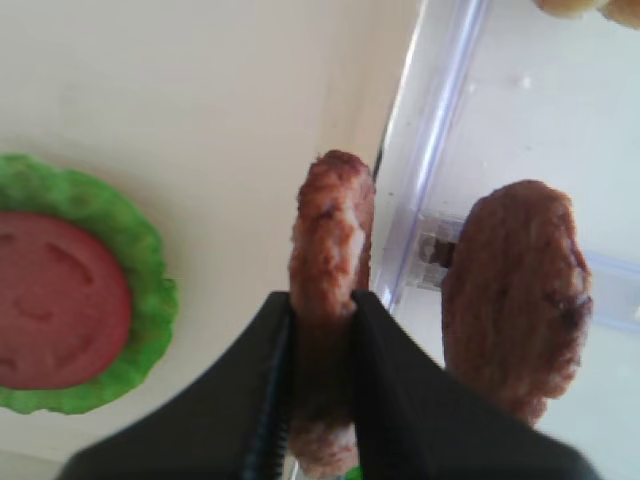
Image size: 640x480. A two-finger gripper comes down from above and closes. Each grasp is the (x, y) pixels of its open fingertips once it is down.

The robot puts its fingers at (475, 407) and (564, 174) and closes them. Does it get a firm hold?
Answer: Yes

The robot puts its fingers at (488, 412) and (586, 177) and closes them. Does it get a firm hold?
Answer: Yes

